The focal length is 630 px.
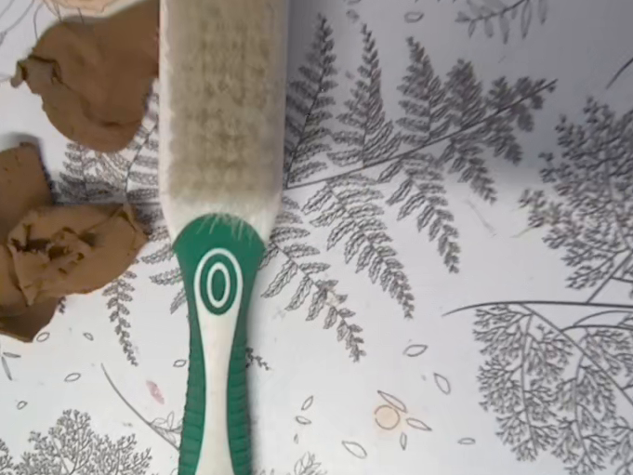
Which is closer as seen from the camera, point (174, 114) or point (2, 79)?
point (174, 114)

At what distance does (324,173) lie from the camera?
0.181m

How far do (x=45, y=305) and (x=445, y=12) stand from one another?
0.143 meters

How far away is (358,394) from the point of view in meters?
0.190

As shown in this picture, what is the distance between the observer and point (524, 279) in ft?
0.585

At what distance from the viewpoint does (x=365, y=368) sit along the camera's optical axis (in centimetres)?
18.8

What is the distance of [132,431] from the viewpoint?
0.201 m

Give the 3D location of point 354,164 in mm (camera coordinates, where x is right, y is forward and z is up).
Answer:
(11, 179, 19)

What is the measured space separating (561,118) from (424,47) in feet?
0.134

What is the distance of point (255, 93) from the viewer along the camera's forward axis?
166 mm

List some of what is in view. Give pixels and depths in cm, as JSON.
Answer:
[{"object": "green-and-white brush", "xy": [220, 154], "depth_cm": 16.6}]

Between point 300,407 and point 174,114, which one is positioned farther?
point 300,407

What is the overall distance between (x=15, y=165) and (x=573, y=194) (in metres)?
0.162

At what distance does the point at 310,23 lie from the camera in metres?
0.176

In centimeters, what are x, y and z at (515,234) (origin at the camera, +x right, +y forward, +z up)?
(5.6, 17.7, 0.1)

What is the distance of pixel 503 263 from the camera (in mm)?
179

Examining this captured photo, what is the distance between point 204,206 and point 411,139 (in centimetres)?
6.0
